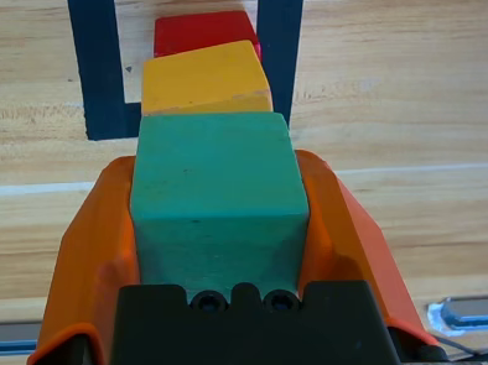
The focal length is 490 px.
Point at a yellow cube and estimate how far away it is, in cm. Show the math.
Position in the image: (221, 78)
Edge pixels: (143, 79), (264, 75)
Apparent size = sqrt((264 - 143)^2 + (79 - 75)^2) = 121 px
Real size ≈ 4.1 cm
Distance = focal length * real size / apparent size = 490 * 4.1 / 121 = 16.6 cm
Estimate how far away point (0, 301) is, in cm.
31.3
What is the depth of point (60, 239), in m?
0.286
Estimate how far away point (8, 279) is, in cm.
30.3
